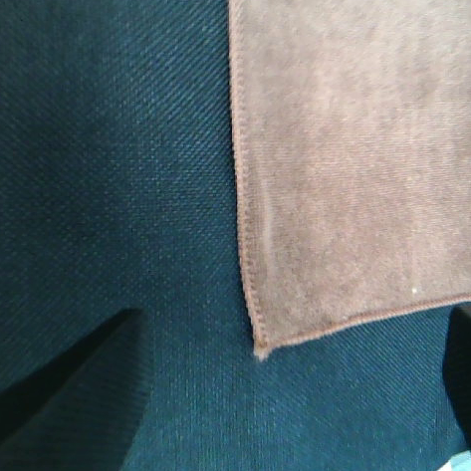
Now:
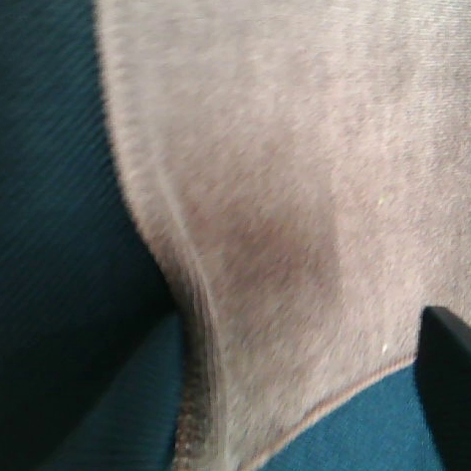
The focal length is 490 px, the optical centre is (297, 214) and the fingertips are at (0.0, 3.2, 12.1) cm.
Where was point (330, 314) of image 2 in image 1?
[365, 252]
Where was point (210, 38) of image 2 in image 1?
[291, 61]
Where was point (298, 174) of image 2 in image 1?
[344, 150]
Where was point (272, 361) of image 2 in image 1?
[325, 276]
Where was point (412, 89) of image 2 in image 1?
[434, 100]
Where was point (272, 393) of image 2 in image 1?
[325, 297]
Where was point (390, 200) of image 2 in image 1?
[417, 179]
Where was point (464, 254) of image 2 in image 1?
out of view
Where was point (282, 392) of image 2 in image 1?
[332, 299]
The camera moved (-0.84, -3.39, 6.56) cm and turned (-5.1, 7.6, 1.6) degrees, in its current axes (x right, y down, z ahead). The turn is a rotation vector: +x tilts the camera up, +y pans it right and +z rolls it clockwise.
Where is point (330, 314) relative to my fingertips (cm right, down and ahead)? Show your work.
Match in image 1: (365, 252)
Lens distortion: small
Without the rotation = (365, 252) rotated by (5.1, -7.6, -1.6) degrees = (300, 207)
Disparity in y = 207 − 314 = -107 px
Pixels from centre = 207 − 214 = -7 px
Depth = (focal length × move down − pixels from centre × move ahead) / disparity = (490 × (-3.39) − (-7) × 6.56) / (-107) = (-1661.1 − (-45.92)) / (-107) = -1615.18 / (-107) = 15.1 cm
Right of the camera = (x − centre x) × depth / focal length = (330 − 297) × 15.1 / 490 = 1.0 cm
Down from the camera = (y − centre y) × depth / focal length = (314 − 214) × 15.1 / 490 = 3.1 cm
From the fingertips = (right, down, depth) − fingertips = (1.0, 3.1, 15.1) − (0.0, 3.2, 12.1) = (1.0, -0.1, 3.0) cm
Would closing now pinch that exact spot? no
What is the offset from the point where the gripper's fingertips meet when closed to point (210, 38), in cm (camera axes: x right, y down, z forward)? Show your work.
Match in image 1: (291, 61)
Lens distortion: small
Without the rotation = (291, 61) rotated by (5.1, -7.6, -1.6) degrees = (219, 11)
Disparity in y = 11 − 38 = -27 px
Pixels from centre = 11 − 214 = -203 px
Depth = (focal length × move down − pixels from centre × move ahead) / disparity = (490 × (-3.39) − (-203) × 6.56) / (-27) = (-1661.1 − (-1331.68)) / (-27) = -329.42 / (-27) = 12.2 cm
Right of the camera = (x − centre x) × depth / focal length = (210 − 297) × 12.2 / 490 = -2.2 cm
Down from the camera = (y − centre y) × depth / focal length = (38 − 214) × 12.2 / 490 = -4.4 cm
From the fingertips = (right, down, depth) − fingertips = (-2.2, -4.4, 12.2) − (0.0, 3.2, 12.1) = (-2.2, -7.6, 0.1) cm
Would closing now pinch that exact spot? no
